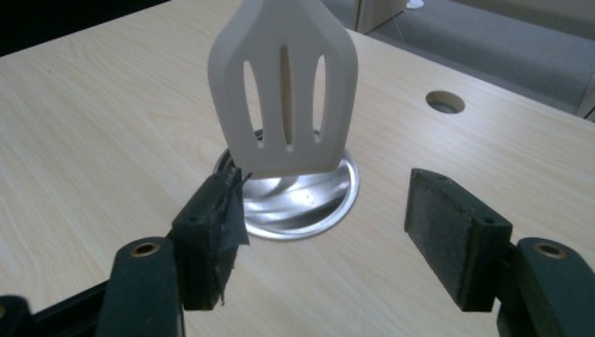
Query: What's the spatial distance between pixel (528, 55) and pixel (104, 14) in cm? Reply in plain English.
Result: Approximately 217.4 centimeters.
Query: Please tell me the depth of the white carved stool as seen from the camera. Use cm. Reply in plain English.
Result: I'd need a view that shows the white carved stool, and this one doesn't.
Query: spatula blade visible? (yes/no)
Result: yes
